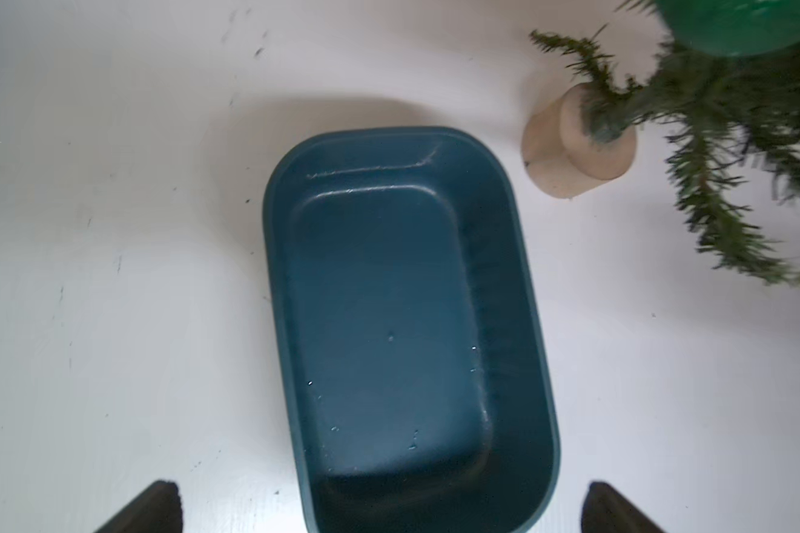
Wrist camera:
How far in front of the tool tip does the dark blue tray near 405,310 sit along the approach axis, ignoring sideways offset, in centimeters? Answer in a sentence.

The approach-axis offset between the TCP and the dark blue tray near 405,310 is 20.2 cm.

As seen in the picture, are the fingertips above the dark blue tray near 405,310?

No.

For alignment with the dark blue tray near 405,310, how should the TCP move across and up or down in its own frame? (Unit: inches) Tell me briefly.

It's 0.7 in right and 2.9 in down.

